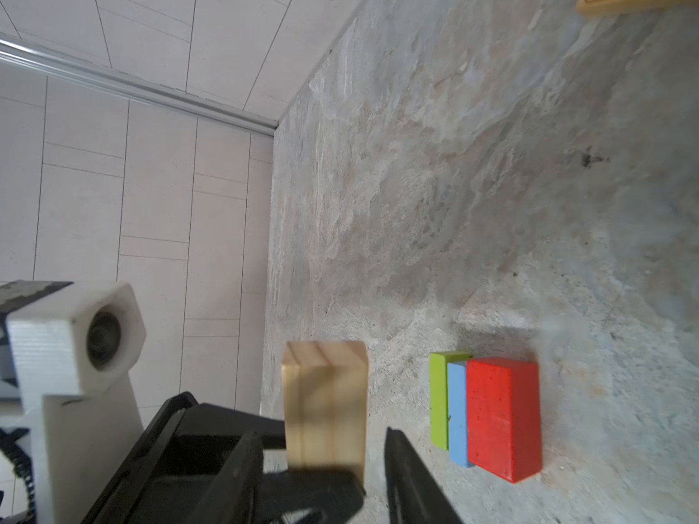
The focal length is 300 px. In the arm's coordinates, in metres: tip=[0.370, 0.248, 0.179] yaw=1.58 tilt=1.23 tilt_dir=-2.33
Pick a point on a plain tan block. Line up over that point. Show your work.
Plain tan block: at (325, 406)
Spot straight below the gripper: (583, 408)
Offset right in the image ≈ -0.004 m
Offset up in the image ≈ 0.011 m
Image right, in the arm's axes = (cos(yaw), sin(yaw)) = (cos(1.58), sin(1.58)) = (-0.009, 1.000)
Image up, in the arm's axes = (-sin(yaw), cos(yaw)) = (-1.000, -0.009)
Move = offset right * image right + offset up * image up = -0.004 * (-0.009, 1.000) + 0.011 * (-1.000, -0.009) = (-0.011, -0.004) m
Goal = tip + move = (0.370, 0.248) + (-0.011, -0.004) = (0.359, 0.244) m
Distance to move = sqrt((-0.011)^2 + (-0.004)^2) = 0.012 m
Already lined up (within 0.02 m)? 0.012 < 0.02, so yes
